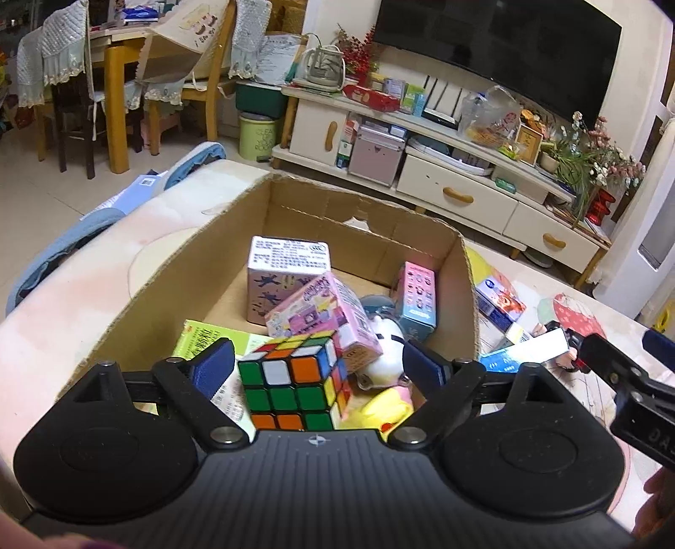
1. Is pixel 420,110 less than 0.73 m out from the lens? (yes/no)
no
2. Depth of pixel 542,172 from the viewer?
about 1.14 m
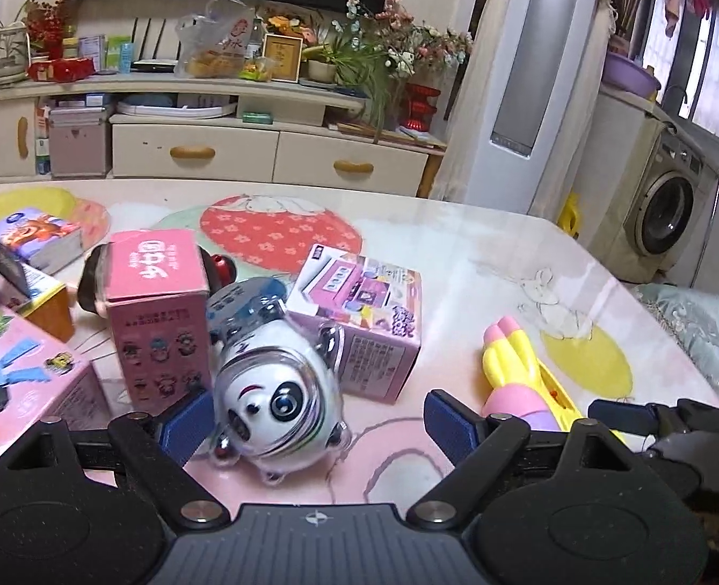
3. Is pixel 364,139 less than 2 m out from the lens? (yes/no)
yes
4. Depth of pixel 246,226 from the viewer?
about 0.34 m
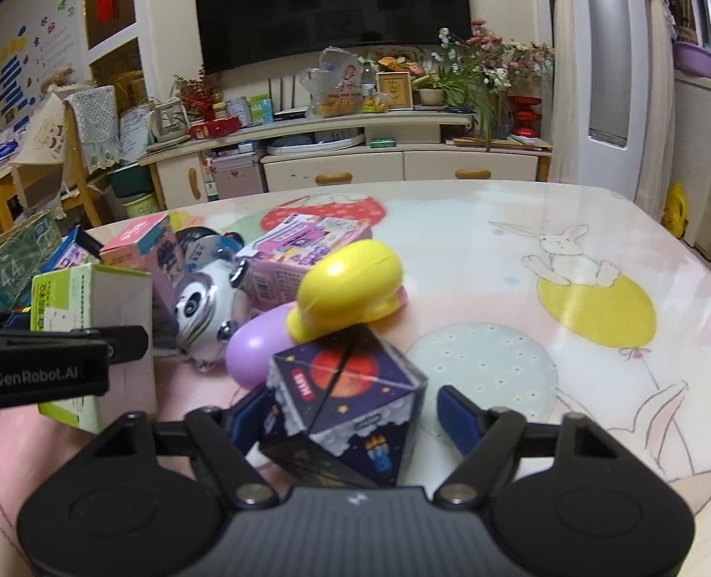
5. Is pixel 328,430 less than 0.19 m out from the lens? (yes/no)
yes
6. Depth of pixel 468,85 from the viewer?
about 1.18 m
